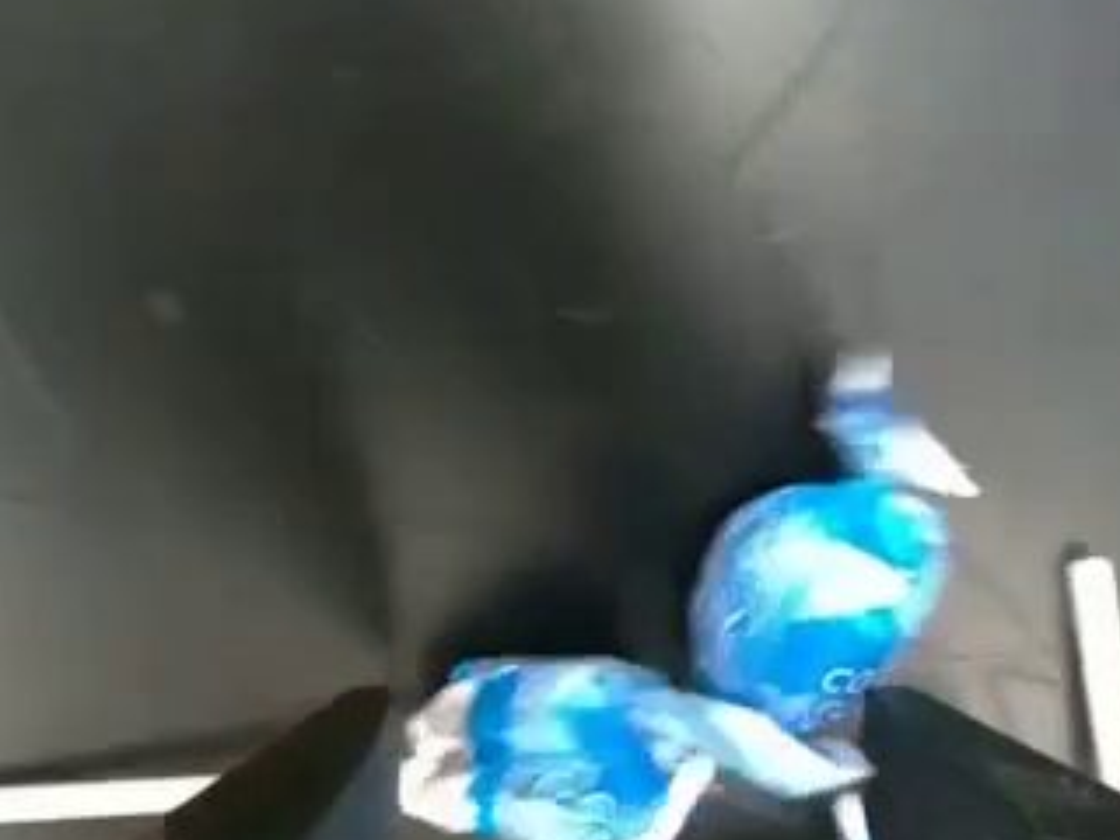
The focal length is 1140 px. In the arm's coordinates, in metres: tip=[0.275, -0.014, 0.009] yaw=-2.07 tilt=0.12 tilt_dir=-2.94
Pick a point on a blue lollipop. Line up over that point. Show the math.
Blue lollipop: pixel (572, 750)
Where the gripper would land: (628, 739)
Error right in the image ≈ -0.006 m
Error up in the image ≈ 0.003 m
Image right, in the arm's axes = (cos(yaw), sin(yaw)) = (cos(-2.07), sin(-2.07)) = (-0.479, -0.878)
Image up, in the arm's axes = (-sin(yaw), cos(yaw)) = (0.878, -0.479)
Move = error right · image right + error up · image up = -0.006 · (-0.479, -0.878) + 0.003 · (0.878, -0.479) = (0.006, 0.004) m
Target = tip + move = (0.275, -0.014) + (0.006, 0.004) = (0.281, -0.010) m
Length of the move = √(0.006² + 0.004²) = 0.007 m
Lined up before the move (within 0.02 m)? 0.007 < 0.02, so yes
